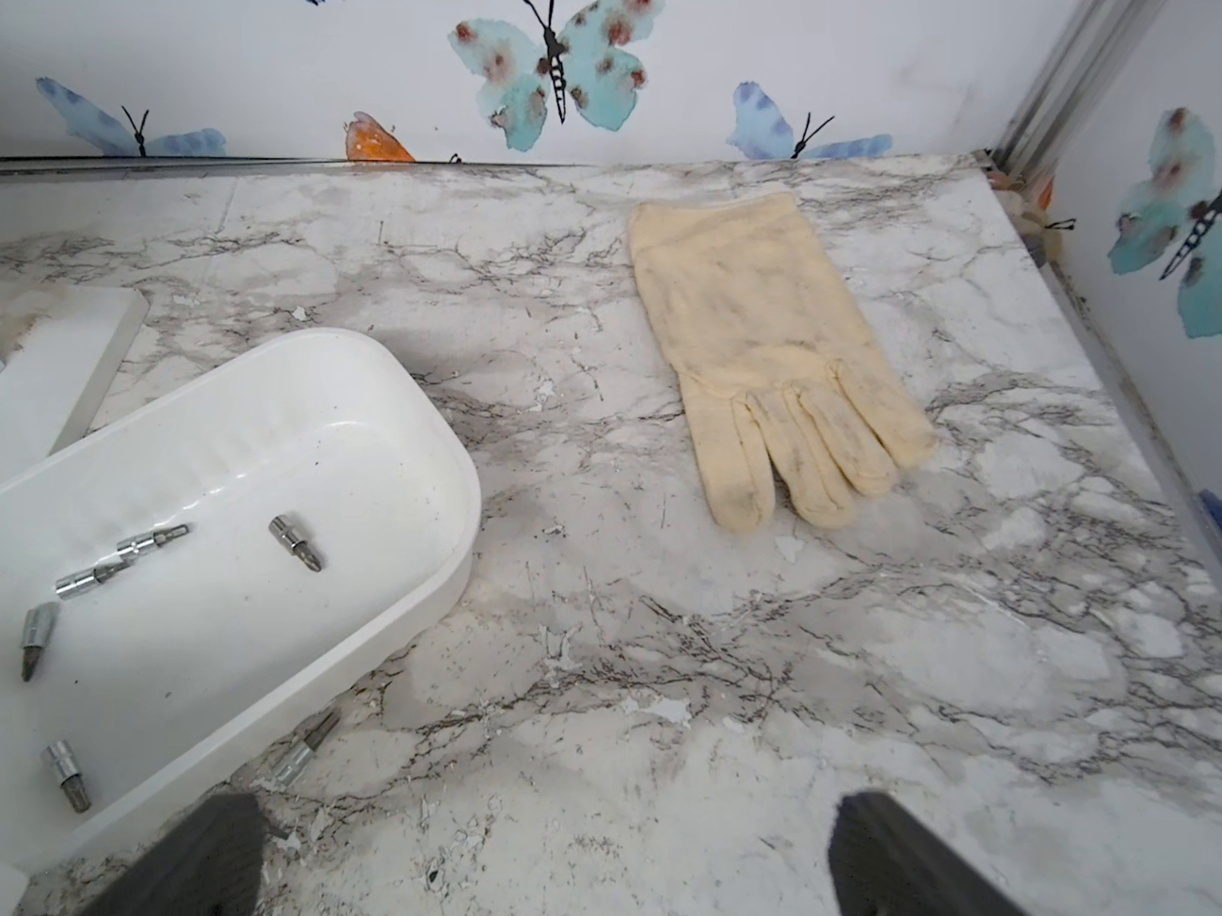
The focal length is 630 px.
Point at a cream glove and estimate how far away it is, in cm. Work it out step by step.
Pixel: (792, 391)
Edge pixels: (680, 385), (866, 324)
Size in the image = √((866 − 680)² + (385 − 324)²) = 196 px
True size ≈ 12.8 cm
Distance = focal length × true size ÷ size in the image = 630 × 12.8 ÷ 196 = 41.1 cm
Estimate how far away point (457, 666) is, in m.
0.312
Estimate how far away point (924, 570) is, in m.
0.330
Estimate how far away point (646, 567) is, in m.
0.336
